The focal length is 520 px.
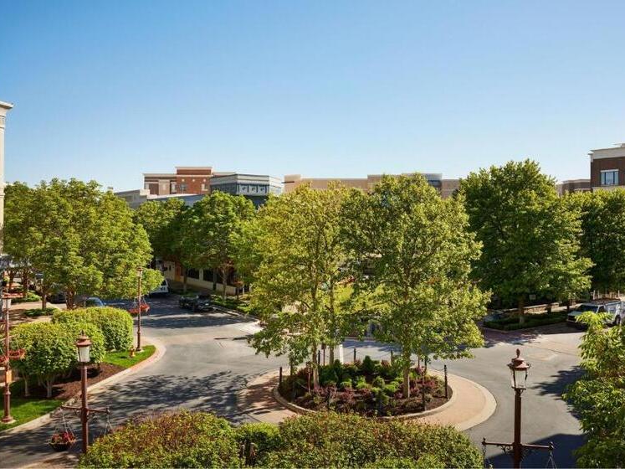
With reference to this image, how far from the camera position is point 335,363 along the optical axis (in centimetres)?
2555

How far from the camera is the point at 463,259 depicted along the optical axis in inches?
941

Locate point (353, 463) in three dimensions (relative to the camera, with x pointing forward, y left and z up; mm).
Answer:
(10939, -864, -4820)

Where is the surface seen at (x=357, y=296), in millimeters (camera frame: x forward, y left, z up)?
(23950, -2086, -2837)

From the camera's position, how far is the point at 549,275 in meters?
36.2

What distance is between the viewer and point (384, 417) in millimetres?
20949

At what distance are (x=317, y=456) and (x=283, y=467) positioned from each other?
75cm

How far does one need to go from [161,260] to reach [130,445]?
6183 cm

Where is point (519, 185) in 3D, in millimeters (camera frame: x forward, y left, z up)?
(41573, -16641, 3939)

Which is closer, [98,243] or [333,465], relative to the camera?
[333,465]

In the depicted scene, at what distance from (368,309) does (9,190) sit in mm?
41462

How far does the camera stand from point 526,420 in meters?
20.8

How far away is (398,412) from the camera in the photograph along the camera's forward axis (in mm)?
21593

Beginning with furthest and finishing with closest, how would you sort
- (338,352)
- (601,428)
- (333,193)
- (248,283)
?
(248,283)
(338,352)
(333,193)
(601,428)

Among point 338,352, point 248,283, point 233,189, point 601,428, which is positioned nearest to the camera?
point 601,428

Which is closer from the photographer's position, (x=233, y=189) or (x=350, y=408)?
(x=350, y=408)

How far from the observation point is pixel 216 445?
1164cm

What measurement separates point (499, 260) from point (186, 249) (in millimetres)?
30314

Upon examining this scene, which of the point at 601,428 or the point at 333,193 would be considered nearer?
the point at 601,428

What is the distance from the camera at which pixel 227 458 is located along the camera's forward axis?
11.4 meters

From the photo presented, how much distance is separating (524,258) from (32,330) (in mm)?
31465

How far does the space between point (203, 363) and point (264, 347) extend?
854 cm

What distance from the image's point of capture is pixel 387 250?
22.5 meters
